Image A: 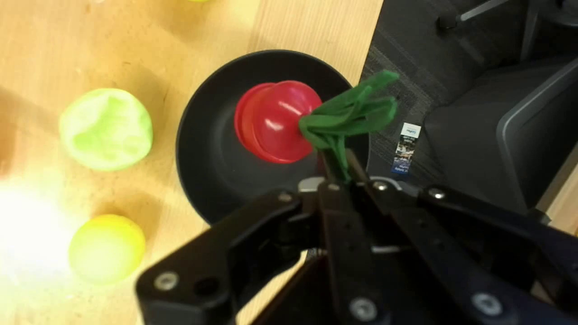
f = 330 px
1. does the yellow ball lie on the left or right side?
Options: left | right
left
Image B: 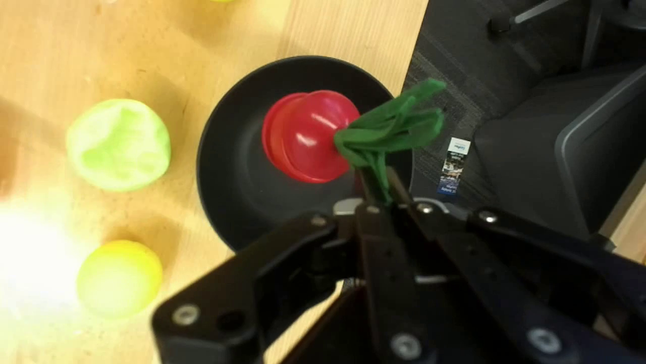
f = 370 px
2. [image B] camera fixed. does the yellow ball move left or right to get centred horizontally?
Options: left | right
right
